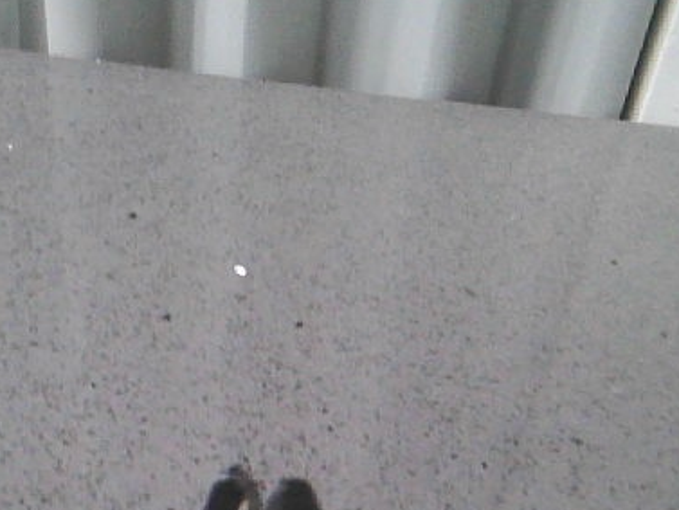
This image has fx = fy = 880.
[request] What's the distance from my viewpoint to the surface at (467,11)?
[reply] 63.2 centimetres
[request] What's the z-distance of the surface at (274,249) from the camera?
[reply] 45.1 centimetres
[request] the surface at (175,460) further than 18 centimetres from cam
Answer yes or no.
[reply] yes
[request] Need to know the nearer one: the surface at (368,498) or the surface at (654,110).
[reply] the surface at (368,498)
